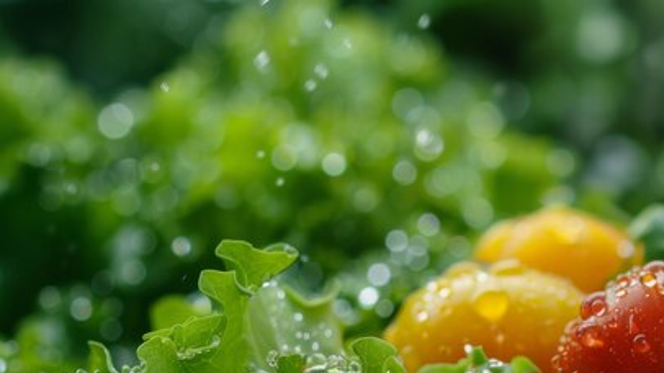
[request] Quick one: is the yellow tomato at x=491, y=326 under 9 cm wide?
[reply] yes
